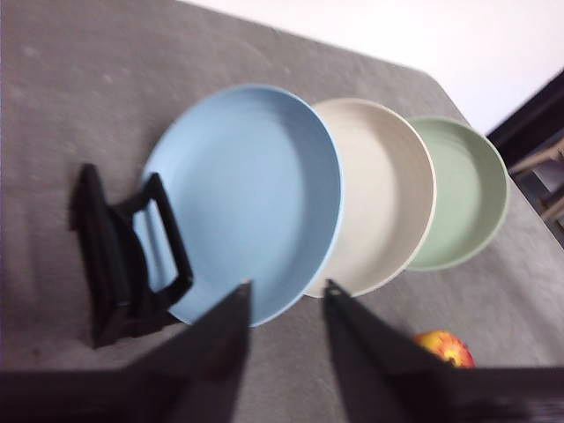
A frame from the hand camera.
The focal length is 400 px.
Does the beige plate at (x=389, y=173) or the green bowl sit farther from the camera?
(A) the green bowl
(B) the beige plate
A
